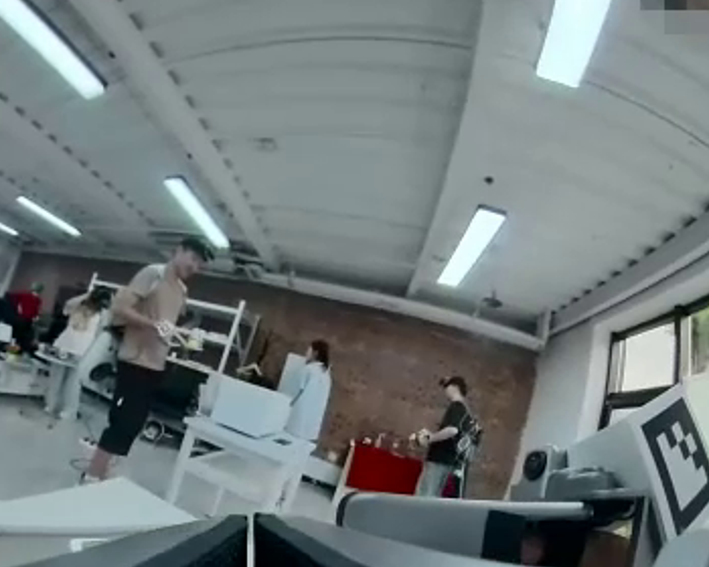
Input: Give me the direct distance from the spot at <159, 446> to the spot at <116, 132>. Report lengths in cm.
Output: 339.8cm.
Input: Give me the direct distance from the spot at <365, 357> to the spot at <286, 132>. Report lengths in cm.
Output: 286.6cm.
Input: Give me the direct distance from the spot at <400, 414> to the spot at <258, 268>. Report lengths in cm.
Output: 278.7cm.
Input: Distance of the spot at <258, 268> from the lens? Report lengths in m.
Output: 4.310m.
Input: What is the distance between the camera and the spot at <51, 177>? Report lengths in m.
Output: 2.934m.
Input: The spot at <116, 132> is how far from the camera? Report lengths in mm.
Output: 2374mm.
